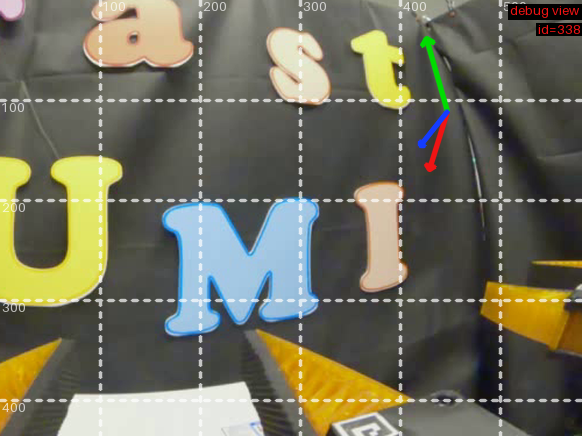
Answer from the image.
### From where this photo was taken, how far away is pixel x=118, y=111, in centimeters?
69.1

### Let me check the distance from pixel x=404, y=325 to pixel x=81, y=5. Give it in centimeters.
131.0

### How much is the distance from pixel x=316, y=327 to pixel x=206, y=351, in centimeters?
27.6

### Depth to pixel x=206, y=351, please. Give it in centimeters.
75.5

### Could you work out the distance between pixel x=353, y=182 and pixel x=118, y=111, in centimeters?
62.0

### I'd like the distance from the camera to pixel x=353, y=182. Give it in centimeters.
98.6

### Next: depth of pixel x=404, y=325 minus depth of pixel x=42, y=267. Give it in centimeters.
43.1

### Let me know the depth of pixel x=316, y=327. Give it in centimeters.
89.2

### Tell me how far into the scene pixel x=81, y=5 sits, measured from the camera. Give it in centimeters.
66.9

